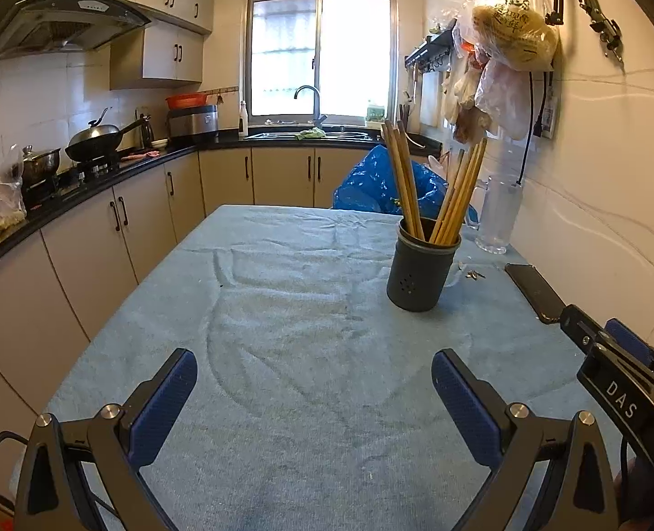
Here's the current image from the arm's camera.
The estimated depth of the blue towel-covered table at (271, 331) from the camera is 301 mm.
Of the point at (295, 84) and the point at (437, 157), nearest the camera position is the point at (437, 157).
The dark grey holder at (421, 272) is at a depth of 315 mm.
